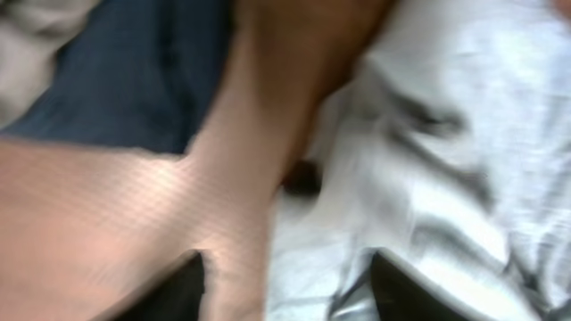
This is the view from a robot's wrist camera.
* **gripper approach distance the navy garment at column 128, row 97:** 6.6 centimetres.
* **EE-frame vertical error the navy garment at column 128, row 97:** 3.9 centimetres up.
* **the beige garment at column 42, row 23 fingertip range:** 13.2 centimetres.
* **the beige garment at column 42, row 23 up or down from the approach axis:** Up.
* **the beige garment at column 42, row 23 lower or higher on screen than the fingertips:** Higher.
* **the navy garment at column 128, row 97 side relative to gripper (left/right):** Left.
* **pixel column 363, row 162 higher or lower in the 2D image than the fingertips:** Higher.
